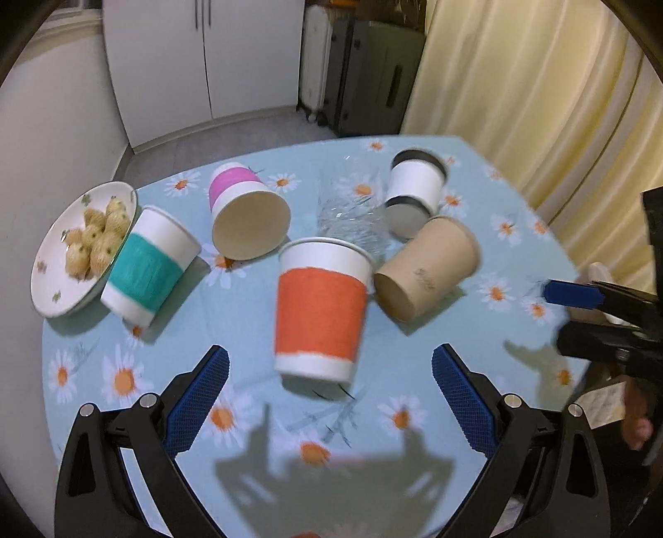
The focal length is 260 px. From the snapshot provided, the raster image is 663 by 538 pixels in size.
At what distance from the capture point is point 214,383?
0.092 metres

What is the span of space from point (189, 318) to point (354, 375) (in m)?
0.155

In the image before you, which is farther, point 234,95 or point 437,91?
point 234,95

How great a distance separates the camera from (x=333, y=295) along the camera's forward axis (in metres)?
0.166

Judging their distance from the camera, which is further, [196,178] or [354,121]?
[354,121]

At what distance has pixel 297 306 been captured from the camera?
0.539ft

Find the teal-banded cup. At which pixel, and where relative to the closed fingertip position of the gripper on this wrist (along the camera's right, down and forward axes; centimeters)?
(147, 265), offset (-14.8, -4.4, 3.6)

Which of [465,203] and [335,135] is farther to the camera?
[335,135]

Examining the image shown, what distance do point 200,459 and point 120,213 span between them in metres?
0.274

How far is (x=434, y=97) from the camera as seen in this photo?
0.880 meters

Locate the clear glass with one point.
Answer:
[352, 215]

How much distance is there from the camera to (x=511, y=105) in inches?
24.27

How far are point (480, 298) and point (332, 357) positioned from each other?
0.635 feet

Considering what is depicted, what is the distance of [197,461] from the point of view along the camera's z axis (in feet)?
0.468

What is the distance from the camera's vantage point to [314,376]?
14.8 centimetres

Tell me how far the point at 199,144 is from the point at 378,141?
111.4cm

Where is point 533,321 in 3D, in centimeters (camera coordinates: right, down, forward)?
(25.0, 5.5, 24.3)

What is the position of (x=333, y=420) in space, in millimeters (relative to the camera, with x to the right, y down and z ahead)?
(1, 112, 178)

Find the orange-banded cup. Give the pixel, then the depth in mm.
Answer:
(321, 308), 162 mm

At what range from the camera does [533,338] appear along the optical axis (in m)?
0.231
